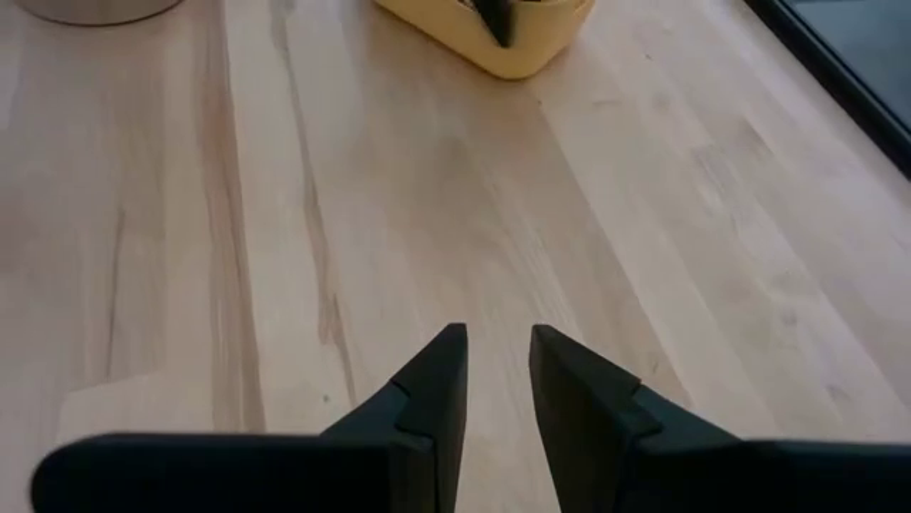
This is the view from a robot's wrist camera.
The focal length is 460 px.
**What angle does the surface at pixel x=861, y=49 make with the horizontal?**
~1 deg

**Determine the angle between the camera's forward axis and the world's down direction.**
~30 deg

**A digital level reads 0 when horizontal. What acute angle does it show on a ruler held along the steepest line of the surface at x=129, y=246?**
~0 deg

